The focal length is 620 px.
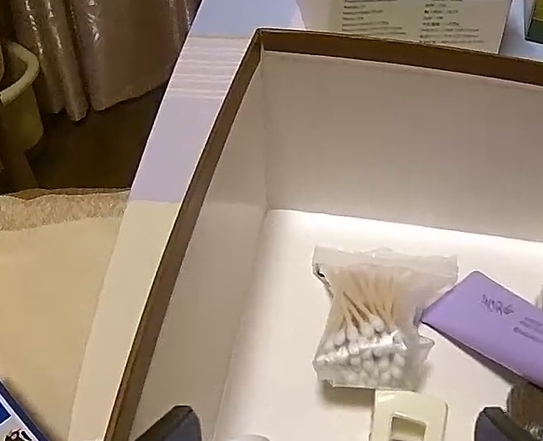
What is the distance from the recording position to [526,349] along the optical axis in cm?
25.5

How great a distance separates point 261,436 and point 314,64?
162 mm

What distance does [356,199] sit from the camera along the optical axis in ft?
1.09

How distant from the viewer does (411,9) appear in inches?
15.35

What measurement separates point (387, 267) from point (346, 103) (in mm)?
86

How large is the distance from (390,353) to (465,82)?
0.12 m

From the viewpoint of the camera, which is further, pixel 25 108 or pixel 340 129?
pixel 25 108

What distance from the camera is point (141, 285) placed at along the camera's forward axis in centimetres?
32.1

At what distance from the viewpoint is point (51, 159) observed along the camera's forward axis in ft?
4.90

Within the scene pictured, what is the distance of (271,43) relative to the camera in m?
0.27

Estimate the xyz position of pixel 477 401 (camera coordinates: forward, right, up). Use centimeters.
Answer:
(26.9, 9.5, -8.4)

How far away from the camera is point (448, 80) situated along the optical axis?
26.3cm

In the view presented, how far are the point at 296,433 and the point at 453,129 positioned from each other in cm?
15.9

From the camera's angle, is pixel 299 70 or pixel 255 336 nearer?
pixel 299 70

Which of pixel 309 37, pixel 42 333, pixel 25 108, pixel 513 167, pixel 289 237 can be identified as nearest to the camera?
pixel 309 37

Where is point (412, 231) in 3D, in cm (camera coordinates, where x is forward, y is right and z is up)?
(33.6, 7.8, -0.6)

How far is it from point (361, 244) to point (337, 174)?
41 millimetres

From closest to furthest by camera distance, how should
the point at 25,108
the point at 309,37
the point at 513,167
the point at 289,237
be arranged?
1. the point at 309,37
2. the point at 513,167
3. the point at 289,237
4. the point at 25,108

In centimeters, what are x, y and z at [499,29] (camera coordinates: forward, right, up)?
(40.8, 16.0, 14.0)

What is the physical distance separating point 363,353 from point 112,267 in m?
0.15

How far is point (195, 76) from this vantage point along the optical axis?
436mm

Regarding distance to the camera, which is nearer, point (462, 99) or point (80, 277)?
point (462, 99)

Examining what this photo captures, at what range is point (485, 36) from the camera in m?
0.41
